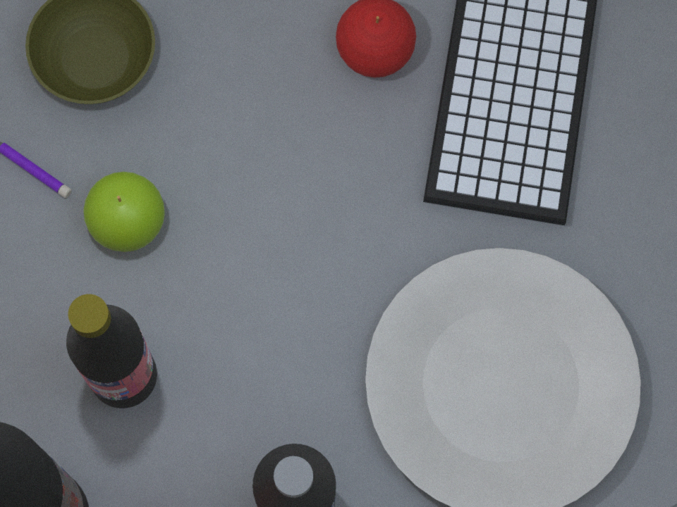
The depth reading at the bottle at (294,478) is 1.25m.
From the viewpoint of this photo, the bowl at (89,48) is 1.52m away.
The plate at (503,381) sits 1.44m from the camera.
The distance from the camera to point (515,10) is 1.53m.
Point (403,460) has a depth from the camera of 1.41m.
